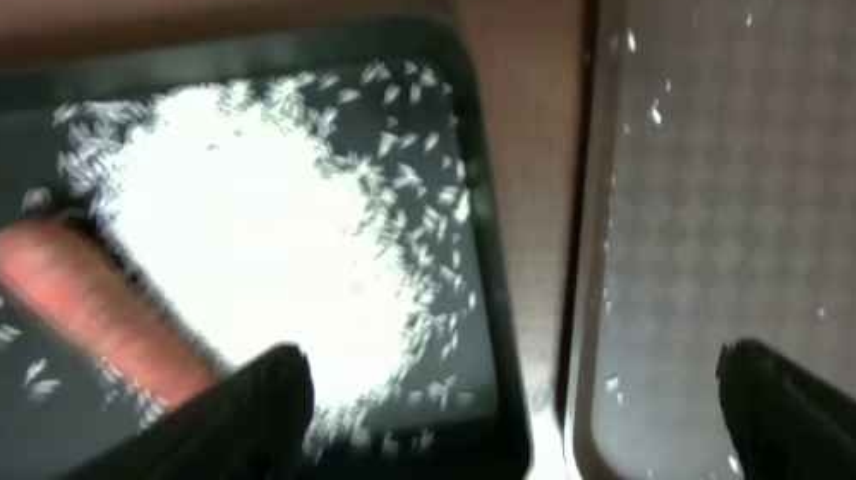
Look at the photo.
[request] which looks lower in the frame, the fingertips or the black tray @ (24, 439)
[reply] In the frame, the black tray @ (24, 439) appears lower than the fingertips.
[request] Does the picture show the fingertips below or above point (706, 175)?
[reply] The fingertips appear below point (706, 175) in the picture.
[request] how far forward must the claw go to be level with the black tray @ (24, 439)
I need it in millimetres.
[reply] Close to 85 millimetres.
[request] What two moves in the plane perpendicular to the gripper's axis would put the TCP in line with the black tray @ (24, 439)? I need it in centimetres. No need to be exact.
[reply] It's 20 centimetres to the left and 13 centimetres down.
